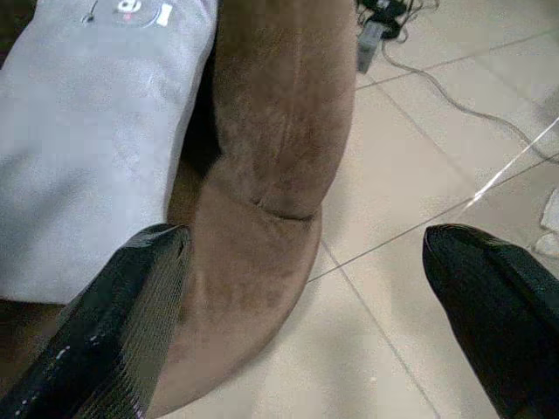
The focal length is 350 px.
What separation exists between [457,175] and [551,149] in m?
0.41

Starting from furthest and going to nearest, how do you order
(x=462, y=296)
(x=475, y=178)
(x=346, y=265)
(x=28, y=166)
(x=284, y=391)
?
1. (x=475, y=178)
2. (x=346, y=265)
3. (x=284, y=391)
4. (x=28, y=166)
5. (x=462, y=296)

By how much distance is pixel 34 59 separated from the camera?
1.217ft

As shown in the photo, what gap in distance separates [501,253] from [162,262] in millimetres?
74

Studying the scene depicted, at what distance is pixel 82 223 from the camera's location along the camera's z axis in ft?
1.08

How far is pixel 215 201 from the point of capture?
1.691ft

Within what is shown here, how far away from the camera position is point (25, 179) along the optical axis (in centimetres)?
31.9

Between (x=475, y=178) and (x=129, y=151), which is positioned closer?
(x=129, y=151)

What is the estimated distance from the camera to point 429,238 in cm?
10.1

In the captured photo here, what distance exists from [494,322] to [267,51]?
371 mm

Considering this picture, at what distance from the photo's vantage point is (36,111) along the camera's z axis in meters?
0.34

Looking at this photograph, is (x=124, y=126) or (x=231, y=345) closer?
(x=124, y=126)

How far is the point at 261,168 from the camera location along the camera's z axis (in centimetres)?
44.7

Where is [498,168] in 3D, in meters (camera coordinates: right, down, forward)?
(0.710, -0.126, 1.127)

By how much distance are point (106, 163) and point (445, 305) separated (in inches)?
13.31

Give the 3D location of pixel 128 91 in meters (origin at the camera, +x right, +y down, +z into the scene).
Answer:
(-0.157, -0.124, 0.376)

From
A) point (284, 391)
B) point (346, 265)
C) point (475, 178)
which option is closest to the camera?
point (284, 391)

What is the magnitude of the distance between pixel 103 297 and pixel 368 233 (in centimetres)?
92.5

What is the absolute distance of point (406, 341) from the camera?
2.664 feet

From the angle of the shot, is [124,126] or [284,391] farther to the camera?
[284,391]

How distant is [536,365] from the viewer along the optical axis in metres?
0.06

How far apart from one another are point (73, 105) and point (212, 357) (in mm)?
317

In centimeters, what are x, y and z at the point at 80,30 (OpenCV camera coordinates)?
(-21.5, -19.4, 38.8)
